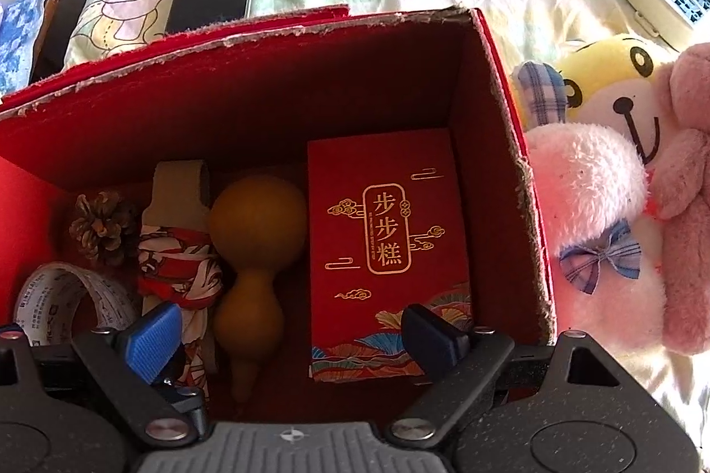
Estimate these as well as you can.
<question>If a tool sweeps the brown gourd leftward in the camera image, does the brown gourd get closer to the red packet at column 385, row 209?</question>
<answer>No</answer>
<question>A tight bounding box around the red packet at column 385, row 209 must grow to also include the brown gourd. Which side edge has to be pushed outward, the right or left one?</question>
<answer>Left</answer>
